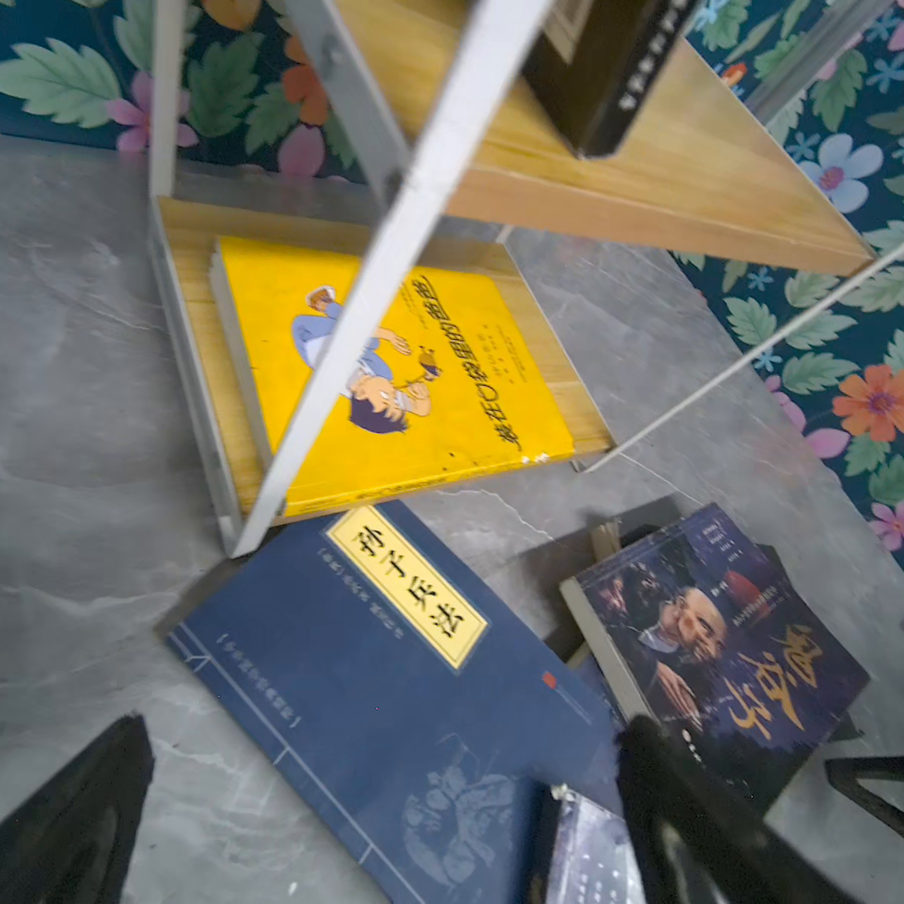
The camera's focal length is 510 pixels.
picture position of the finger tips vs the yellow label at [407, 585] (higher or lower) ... lower
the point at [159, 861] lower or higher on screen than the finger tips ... lower
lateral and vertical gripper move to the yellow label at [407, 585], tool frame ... right: 0.008 m and down: 0.090 m
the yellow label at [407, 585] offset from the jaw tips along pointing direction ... 0.146 m
